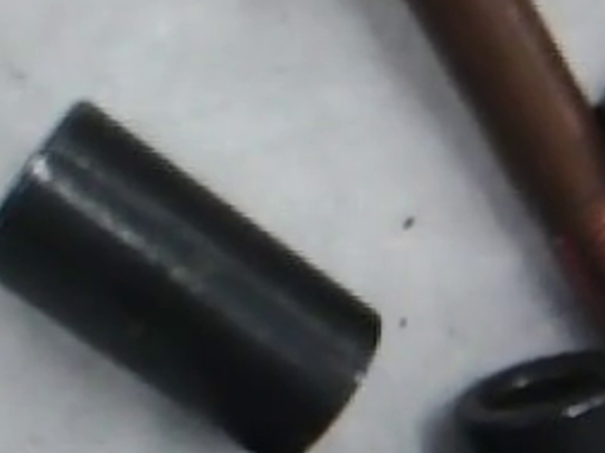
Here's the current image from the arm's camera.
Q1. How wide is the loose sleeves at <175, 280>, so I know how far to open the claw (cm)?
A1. Side to side, the width of the loose sleeves at <175, 280> is about 1.7 cm.

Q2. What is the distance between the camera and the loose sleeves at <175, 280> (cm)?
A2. The z-distance from the camera to the loose sleeves at <175, 280> is 9.8 cm.

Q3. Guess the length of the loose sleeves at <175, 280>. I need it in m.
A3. The estimate for the length of the loose sleeves at <175, 280> is 0.035 m.

